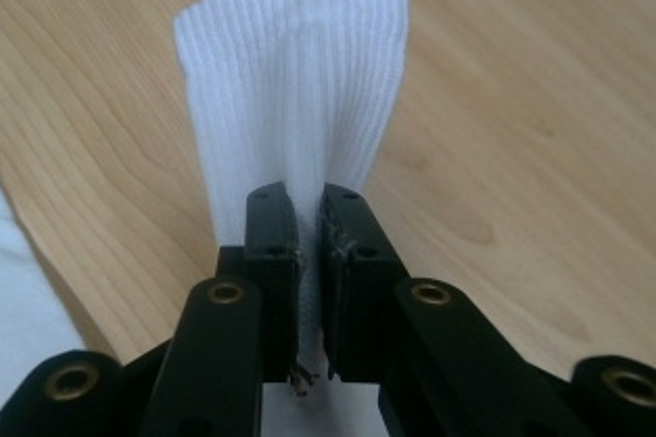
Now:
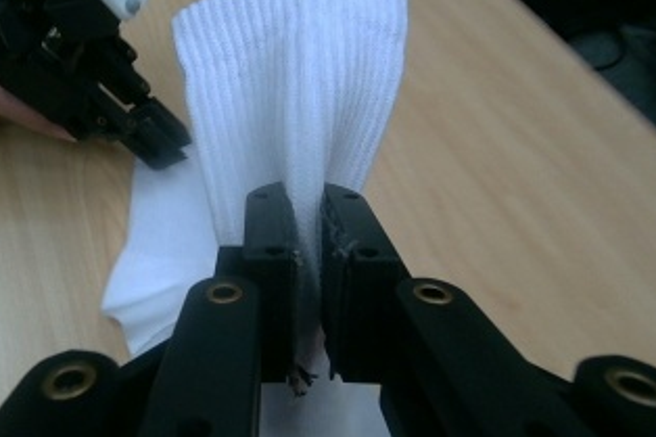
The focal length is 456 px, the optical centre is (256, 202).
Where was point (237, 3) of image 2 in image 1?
moved
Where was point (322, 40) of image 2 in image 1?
moved
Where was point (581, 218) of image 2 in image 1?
[511, 18]
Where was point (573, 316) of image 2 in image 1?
[506, 159]
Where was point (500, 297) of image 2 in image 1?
[397, 157]
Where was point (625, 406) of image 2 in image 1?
on the gripper
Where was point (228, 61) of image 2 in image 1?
moved
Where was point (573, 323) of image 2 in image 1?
[506, 168]
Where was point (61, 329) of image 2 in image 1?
out of view
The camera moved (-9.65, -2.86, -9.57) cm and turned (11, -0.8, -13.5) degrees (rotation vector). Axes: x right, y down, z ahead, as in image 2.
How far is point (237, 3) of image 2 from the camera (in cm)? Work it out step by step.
In image 1: it moved, so can't triangulate
Depth ≈ 11.2 cm
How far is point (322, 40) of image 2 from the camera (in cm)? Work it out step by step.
In image 1: it moved, so can't triangulate
Depth ≈ 10.3 cm
